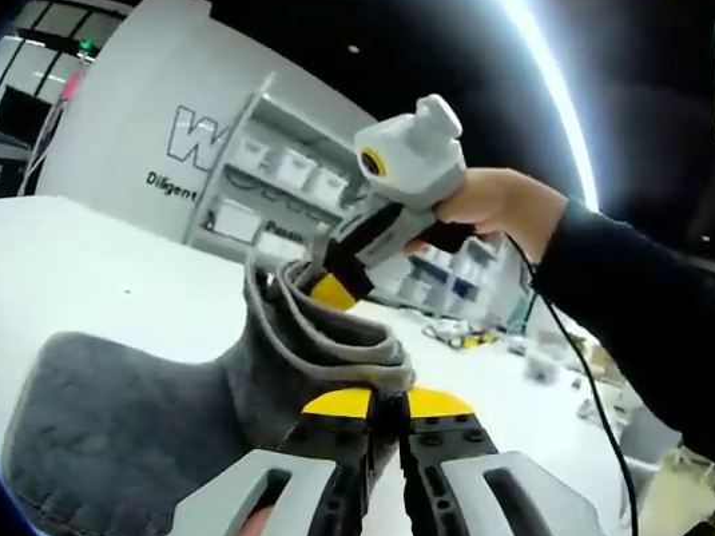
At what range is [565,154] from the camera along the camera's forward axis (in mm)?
2375

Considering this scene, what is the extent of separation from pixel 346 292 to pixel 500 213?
166 mm

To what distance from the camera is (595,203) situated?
238.9 cm

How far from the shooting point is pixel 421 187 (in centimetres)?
21.2

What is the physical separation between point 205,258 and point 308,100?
7.917 feet

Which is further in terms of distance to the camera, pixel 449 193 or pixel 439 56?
pixel 439 56

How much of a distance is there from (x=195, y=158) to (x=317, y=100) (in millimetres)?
1381

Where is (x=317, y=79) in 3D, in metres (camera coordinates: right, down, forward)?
(-0.474, -1.998, 2.528)

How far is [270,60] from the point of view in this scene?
7.134ft

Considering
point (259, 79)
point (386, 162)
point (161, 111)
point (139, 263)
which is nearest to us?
point (386, 162)

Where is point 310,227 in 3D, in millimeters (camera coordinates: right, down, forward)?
(-492, -416, 2925)

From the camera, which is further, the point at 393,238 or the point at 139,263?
the point at 139,263

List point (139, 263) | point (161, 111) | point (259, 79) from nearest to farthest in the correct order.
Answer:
point (139, 263)
point (161, 111)
point (259, 79)

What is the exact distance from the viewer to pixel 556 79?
1238 millimetres

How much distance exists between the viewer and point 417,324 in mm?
1185

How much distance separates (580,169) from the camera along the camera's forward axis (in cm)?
199.5

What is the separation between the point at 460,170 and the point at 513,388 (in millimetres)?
666

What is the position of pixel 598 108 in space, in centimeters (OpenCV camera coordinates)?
(209.4, -141.4, 151.1)

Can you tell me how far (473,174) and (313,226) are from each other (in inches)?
109.64

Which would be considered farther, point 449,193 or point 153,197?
point 153,197

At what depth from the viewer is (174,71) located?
1650 mm

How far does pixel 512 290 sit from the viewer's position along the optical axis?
479.2 cm

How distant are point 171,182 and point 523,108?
3.338 metres
